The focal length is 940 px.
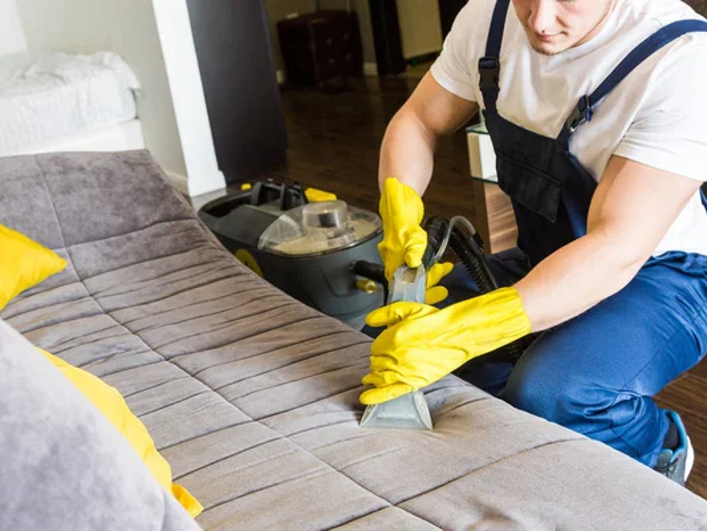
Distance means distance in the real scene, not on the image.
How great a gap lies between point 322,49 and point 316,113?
0.89 metres

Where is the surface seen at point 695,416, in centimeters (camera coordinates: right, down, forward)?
(73, 32, 200)

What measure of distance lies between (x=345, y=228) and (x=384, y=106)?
3337 millimetres

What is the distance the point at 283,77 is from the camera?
6.89m

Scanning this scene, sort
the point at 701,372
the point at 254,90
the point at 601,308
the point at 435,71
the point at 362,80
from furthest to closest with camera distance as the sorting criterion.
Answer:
the point at 362,80
the point at 254,90
the point at 701,372
the point at 435,71
the point at 601,308

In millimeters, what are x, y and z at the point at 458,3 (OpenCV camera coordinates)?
(662, -1656, 5953)

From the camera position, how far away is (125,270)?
2.08 m

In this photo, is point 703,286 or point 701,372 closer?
point 703,286

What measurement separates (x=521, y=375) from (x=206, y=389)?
508 mm

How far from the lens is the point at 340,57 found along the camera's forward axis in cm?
647

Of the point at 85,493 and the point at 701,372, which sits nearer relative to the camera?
the point at 85,493

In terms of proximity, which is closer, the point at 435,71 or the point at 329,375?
the point at 329,375

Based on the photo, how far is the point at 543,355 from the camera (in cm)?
149

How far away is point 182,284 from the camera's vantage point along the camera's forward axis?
1980 millimetres

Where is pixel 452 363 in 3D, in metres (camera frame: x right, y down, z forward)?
(0.15, 0.14, 1.40)

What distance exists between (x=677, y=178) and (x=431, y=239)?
0.42 metres

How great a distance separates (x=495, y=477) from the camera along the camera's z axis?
117 cm

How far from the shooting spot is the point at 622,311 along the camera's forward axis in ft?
4.92

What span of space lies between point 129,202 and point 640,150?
1.21 metres

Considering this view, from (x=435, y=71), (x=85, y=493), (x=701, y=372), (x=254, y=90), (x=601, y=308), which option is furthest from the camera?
(x=254, y=90)

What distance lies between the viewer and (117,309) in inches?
75.7

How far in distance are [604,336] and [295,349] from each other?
0.51 meters

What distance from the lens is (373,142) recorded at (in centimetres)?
477
